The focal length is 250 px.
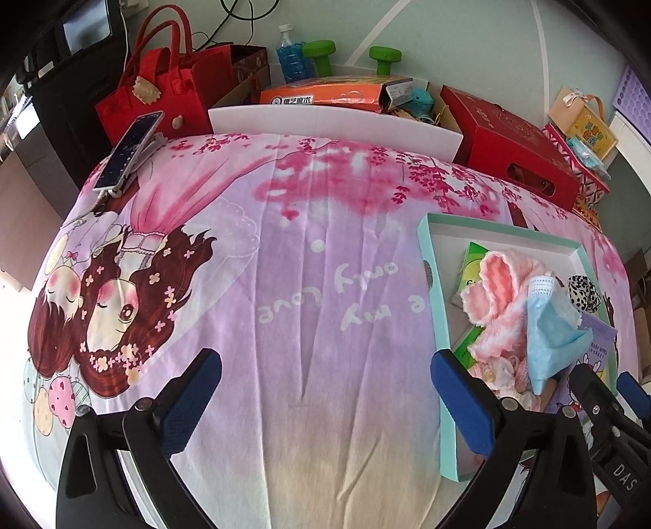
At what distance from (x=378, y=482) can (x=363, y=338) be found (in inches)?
4.63

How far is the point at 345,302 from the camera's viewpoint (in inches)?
8.15

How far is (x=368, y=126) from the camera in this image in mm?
317

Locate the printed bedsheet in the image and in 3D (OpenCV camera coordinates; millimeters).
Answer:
(309, 211), at (-15, -70, 249)

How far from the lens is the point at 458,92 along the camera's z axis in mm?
406

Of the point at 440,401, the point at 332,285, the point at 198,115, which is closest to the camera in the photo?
the point at 440,401

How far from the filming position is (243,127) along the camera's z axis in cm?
34.0

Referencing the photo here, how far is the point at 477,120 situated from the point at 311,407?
1.670ft

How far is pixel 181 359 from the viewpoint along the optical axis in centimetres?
17.4

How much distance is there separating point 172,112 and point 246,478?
0.545m

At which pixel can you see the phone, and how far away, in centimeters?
[128,150], 26.5 centimeters

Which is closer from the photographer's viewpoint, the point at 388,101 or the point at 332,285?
the point at 332,285

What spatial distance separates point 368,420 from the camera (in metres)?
0.161

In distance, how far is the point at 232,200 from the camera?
0.255 meters

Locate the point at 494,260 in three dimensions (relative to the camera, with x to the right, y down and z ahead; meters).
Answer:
(0.140, -0.016, 0.172)

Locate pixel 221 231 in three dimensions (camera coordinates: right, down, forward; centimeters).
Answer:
(-10.4, -4.9, 23.5)

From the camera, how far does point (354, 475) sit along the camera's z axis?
5.54 inches

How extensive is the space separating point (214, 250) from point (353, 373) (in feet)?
0.550

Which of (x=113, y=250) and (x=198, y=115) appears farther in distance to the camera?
(x=198, y=115)
